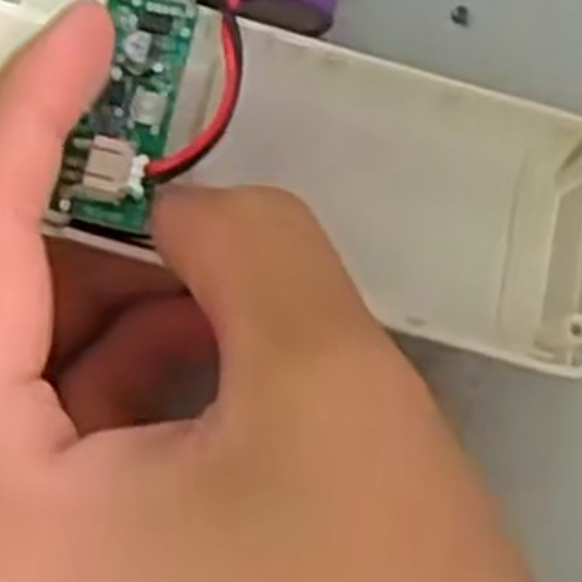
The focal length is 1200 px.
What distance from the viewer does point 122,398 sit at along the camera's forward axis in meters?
0.19

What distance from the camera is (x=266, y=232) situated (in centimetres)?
15.7

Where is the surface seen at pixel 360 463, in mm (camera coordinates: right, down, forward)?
(8, 19, 141)

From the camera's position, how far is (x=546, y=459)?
0.20m

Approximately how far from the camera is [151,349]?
194 millimetres

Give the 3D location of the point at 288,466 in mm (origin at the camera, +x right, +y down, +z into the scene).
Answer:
(-1, 20, 139)

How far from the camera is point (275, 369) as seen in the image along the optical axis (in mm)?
143

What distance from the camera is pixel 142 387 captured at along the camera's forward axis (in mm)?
191

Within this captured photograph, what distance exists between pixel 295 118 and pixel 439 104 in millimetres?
25

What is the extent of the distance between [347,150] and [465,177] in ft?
0.07

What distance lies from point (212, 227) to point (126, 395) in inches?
1.64

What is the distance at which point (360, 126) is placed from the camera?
0.20 meters

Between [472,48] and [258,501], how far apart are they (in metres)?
0.11

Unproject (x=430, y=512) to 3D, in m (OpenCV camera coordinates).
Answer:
(0.015, 0.025, 0.141)

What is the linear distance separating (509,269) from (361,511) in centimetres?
7.7

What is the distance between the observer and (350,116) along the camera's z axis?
0.20 m

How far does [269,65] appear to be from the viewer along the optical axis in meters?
0.20

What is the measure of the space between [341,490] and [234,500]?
1.2 centimetres
